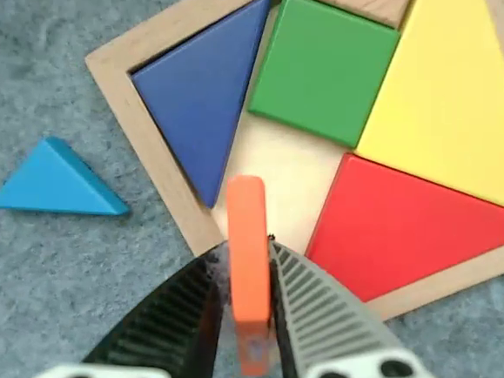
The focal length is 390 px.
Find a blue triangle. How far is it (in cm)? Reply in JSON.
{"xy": [193, 89], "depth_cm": 12.0}
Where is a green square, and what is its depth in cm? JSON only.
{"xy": [328, 55], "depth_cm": 11.4}
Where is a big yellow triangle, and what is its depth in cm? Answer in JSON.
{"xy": [446, 124], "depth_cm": 11.9}
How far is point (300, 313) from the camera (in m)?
0.09
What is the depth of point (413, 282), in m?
0.13
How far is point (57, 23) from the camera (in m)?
0.13
